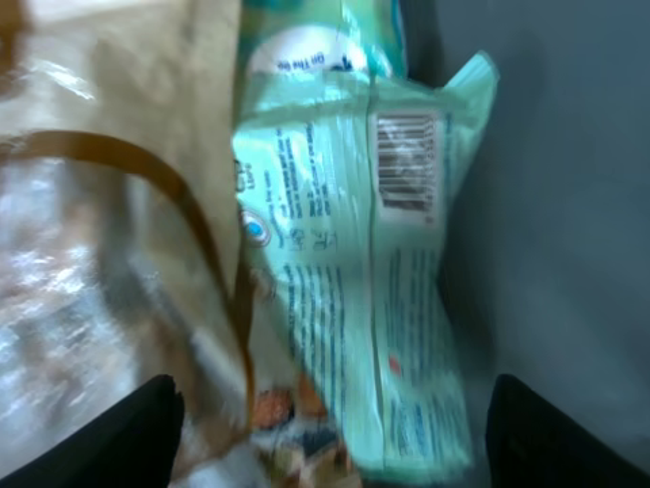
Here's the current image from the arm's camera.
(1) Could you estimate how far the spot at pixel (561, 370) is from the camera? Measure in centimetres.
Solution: 15.1
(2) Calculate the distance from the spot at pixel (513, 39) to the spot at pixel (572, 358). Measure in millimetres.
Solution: 106
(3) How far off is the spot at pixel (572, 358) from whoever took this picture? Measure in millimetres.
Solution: 150
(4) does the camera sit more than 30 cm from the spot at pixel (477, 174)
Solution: No.
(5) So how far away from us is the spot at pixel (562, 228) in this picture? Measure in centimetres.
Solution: 14.3
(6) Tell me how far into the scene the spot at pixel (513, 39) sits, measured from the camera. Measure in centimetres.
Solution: 13.4
